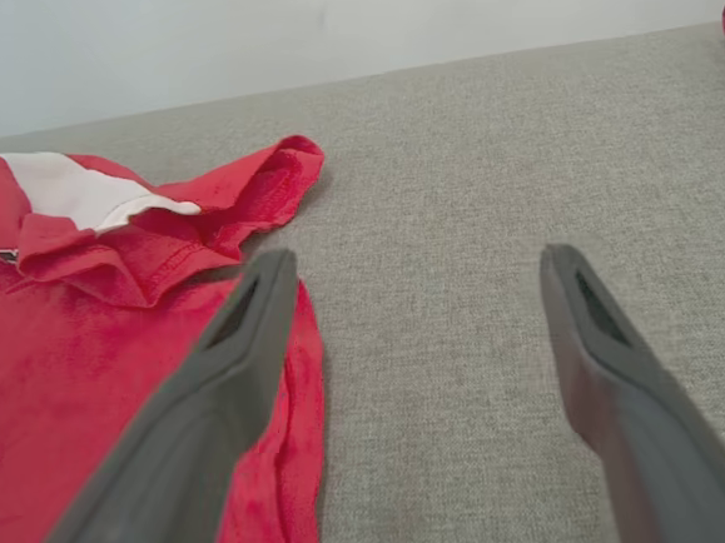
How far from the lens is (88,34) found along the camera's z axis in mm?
637

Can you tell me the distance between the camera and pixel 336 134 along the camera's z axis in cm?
34.4

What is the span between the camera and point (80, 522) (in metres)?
0.066

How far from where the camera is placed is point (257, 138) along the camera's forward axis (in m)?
0.362

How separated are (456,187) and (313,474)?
14.4 cm

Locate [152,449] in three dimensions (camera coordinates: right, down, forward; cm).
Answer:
(-2.4, 2.0, 7.4)

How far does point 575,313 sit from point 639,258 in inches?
5.48

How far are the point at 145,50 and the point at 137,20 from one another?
3.0cm

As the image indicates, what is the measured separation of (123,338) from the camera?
0.224m

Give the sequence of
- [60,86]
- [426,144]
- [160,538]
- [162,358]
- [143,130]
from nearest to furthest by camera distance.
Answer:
[160,538] < [162,358] < [426,144] < [143,130] < [60,86]

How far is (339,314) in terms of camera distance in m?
0.225

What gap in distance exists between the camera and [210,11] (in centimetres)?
60.6

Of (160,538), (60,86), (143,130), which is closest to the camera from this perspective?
(160,538)

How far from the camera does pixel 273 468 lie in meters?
0.177

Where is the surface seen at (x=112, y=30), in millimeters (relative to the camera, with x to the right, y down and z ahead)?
(-248, -241, 632)

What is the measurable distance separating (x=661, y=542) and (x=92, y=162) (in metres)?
0.305

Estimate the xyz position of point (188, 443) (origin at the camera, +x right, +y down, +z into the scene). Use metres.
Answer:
(-0.020, 0.020, 0.076)

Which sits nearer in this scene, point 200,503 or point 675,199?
point 200,503

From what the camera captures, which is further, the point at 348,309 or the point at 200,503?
the point at 348,309

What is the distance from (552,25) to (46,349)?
520mm

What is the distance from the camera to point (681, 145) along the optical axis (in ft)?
0.840

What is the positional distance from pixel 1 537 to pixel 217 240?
4.82 inches

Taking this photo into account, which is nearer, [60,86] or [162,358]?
[162,358]
